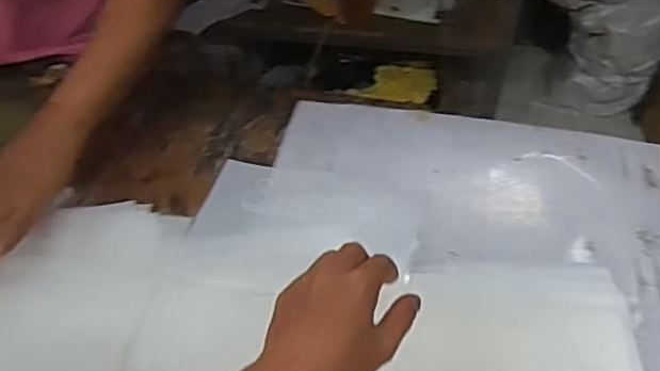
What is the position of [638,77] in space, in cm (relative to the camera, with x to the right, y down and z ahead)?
(89.9, -31.5, 174.9)

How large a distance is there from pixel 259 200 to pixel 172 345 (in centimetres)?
18.9

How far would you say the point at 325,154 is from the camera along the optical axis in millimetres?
765

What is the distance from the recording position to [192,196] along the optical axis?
2.463ft

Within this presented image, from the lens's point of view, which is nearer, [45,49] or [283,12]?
[45,49]

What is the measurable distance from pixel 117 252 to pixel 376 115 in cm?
34.4

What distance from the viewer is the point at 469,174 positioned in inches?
28.52

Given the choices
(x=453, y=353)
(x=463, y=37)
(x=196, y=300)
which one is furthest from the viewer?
(x=463, y=37)

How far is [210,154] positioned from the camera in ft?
2.591

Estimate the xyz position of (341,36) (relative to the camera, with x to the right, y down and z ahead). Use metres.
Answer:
(0.035, -0.379, 1.595)

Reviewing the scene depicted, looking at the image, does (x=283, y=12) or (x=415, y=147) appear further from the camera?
(x=283, y=12)

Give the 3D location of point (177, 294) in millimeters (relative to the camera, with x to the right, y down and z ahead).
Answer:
(-150, 109, 650)

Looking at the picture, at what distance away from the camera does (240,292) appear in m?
0.647

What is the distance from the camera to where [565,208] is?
2.235ft

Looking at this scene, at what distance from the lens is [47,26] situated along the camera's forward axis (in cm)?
90.6

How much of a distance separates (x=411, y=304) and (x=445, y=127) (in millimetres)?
362

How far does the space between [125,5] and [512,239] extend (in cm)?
50.7

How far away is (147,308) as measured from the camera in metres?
0.636

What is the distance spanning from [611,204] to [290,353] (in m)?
0.452

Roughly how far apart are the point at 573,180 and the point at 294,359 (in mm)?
449

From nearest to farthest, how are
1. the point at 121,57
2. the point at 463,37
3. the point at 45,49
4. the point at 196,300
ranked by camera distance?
the point at 196,300
the point at 121,57
the point at 45,49
the point at 463,37

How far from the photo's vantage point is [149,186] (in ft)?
2.512

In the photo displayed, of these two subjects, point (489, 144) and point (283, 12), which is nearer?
point (489, 144)
